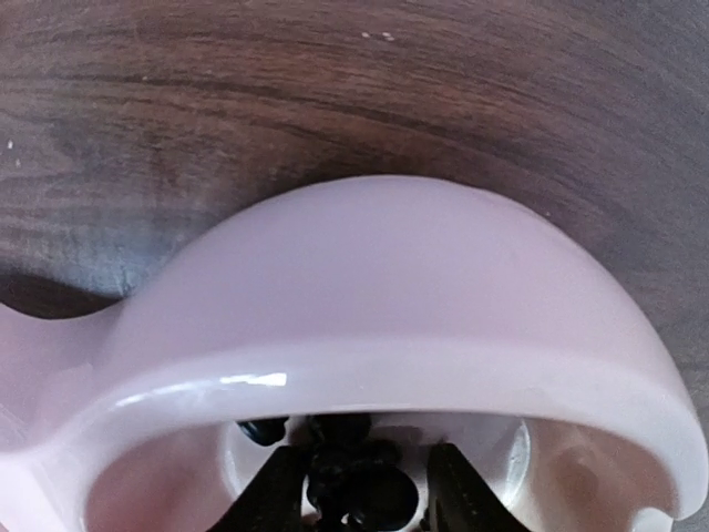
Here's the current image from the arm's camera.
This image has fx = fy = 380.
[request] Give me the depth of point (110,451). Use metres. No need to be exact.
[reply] 0.04 m
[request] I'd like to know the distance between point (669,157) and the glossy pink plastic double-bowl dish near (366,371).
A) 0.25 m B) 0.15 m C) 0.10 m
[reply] C)
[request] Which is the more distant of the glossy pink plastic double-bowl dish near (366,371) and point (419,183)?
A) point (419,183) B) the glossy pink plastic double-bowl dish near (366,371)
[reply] A)
